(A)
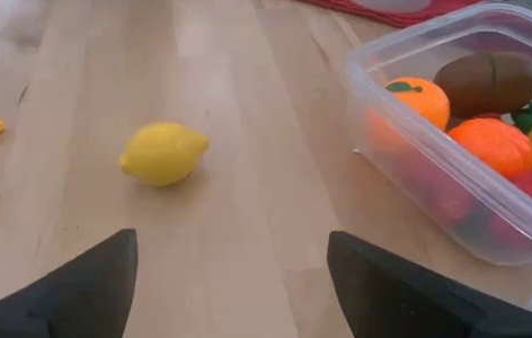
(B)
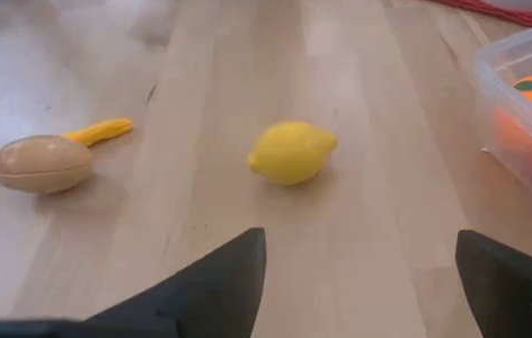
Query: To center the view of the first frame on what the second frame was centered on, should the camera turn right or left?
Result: Left
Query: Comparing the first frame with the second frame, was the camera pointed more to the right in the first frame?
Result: Yes
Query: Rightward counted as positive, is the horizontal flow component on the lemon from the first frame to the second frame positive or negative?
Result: Positive
